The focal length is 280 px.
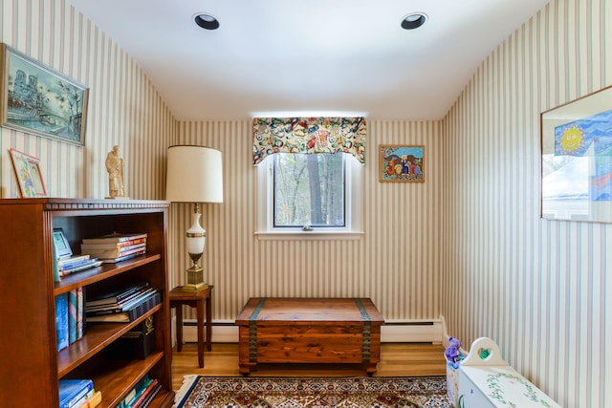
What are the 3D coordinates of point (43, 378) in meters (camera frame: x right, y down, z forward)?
(-0.90, 0.60, 0.97)

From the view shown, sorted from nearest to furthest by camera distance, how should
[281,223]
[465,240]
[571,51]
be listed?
[571,51] → [465,240] → [281,223]

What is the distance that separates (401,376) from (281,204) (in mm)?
1729

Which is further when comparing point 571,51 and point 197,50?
point 197,50

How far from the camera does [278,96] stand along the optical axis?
239cm

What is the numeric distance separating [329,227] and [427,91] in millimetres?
1456

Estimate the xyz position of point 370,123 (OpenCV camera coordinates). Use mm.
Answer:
(608, -756, 2662)

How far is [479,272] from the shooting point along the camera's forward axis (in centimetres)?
209

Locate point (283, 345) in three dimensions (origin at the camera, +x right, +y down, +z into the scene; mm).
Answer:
(-169, 1062, 2121)

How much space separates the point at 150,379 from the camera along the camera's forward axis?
1765 mm

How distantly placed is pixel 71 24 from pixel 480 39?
2427 mm

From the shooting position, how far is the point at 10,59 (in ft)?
3.90

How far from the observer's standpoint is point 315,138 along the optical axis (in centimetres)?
259

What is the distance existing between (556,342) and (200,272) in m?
2.38

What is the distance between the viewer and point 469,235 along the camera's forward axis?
2.22 meters

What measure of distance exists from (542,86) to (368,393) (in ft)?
7.11

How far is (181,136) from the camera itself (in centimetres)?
268

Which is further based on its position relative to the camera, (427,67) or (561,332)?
(427,67)

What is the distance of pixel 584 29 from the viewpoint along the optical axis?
1.31 m

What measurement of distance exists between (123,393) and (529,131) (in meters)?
2.57

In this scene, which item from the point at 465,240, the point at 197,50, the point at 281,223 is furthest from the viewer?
the point at 281,223

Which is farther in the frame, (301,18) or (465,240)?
(465,240)

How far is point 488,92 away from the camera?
1.99 metres
